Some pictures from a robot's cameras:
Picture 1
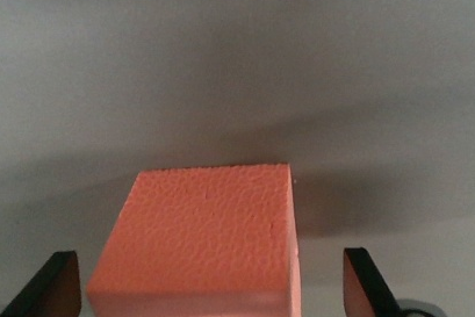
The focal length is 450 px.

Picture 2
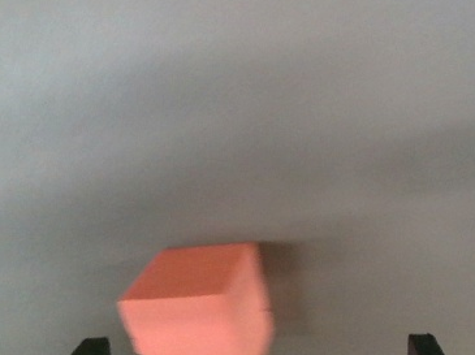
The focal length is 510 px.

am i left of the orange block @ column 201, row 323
no
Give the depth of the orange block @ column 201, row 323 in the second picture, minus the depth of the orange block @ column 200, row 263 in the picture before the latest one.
10.8 cm
